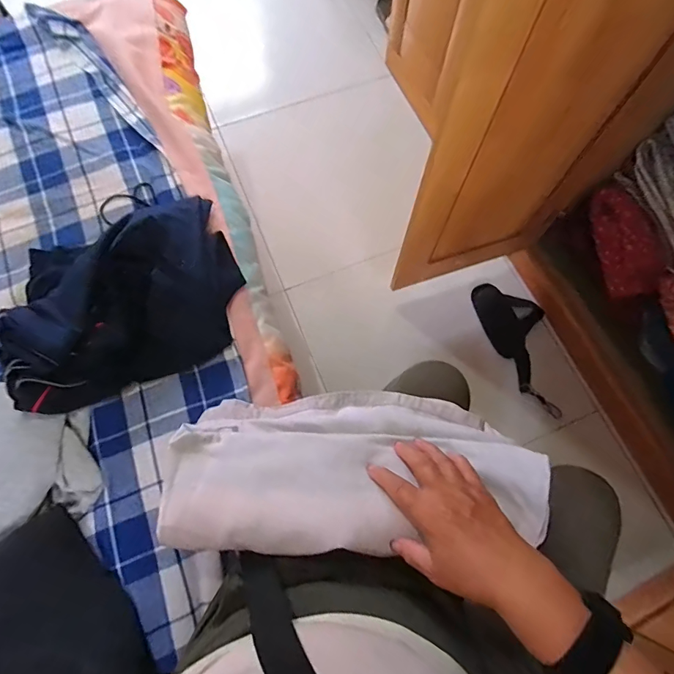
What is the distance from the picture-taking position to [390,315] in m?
1.08

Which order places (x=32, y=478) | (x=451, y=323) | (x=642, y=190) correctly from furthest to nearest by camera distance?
1. (x=451, y=323)
2. (x=642, y=190)
3. (x=32, y=478)

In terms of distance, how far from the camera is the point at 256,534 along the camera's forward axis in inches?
15.43

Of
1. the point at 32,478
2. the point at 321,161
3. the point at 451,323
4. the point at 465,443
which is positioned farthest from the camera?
the point at 321,161

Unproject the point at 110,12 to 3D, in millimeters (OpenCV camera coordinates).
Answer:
(-397, -569, 722)

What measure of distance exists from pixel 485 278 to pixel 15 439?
1.01 m

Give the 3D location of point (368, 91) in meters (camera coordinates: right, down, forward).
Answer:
(0.097, -0.749, 1.260)

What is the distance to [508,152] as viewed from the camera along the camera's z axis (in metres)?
0.62

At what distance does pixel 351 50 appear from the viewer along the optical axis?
1.66 metres

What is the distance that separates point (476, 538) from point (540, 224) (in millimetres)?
781

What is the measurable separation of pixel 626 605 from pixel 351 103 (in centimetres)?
143.2

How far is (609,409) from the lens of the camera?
3.300 feet

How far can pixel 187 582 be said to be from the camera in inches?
18.66

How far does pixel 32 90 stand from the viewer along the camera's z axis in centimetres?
68.9

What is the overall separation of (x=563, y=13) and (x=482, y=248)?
0.53 m

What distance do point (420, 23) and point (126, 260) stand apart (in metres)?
1.05

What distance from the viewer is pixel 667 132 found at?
2.362 feet

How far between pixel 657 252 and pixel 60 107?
1.10 m

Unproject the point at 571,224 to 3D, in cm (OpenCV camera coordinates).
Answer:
(61.4, -29.4, 107.7)

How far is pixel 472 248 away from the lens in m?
0.91

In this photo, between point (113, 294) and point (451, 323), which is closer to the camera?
point (113, 294)

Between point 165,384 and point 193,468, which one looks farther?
point 165,384

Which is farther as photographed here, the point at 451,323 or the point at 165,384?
the point at 451,323
